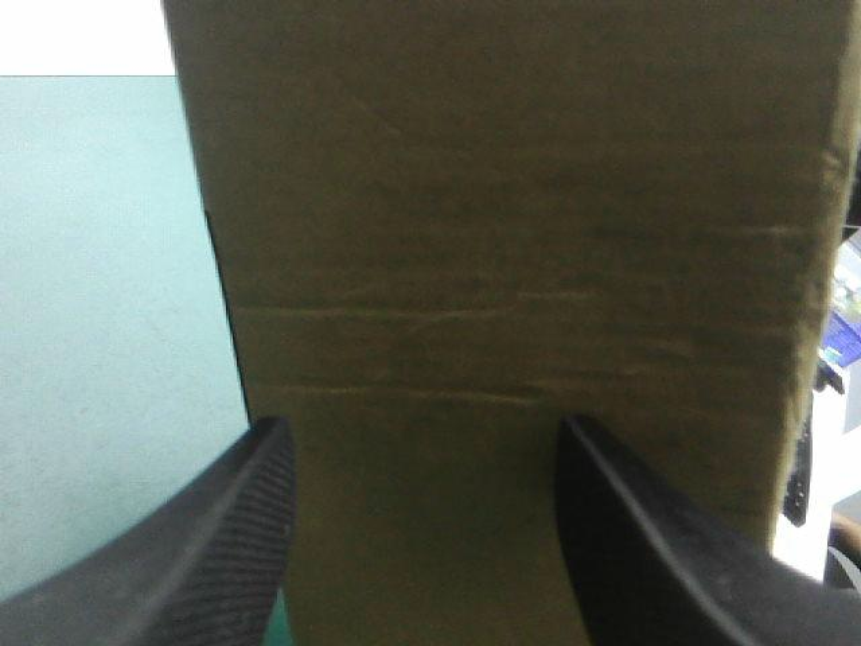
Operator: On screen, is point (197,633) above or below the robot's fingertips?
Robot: Point (197,633) appears below the robot's fingertips in the shot.
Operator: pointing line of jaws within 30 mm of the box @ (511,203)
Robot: no
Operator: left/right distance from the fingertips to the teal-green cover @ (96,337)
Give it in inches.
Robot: The sideways correction needed to align the end effector with the teal-green cover @ (96,337) is 8.7 in to the left.
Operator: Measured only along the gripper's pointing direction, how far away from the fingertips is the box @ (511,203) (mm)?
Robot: The axial distance from the jaws to the box @ (511,203) is 9 mm.
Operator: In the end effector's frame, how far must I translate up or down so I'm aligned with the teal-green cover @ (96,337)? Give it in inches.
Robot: The up/down offset of the teal-green cover @ (96,337) from the tool axis, in the gripper's frame, is 4.6 in down.
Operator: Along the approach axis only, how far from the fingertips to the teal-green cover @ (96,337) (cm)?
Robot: The gripper's remaining advance to be level with the teal-green cover @ (96,337) is 31.1 cm.
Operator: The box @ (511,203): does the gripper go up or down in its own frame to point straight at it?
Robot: In the gripper's frame, the vertical direction toward the box @ (511,203) is up.
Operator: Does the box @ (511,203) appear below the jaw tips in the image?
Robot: No.
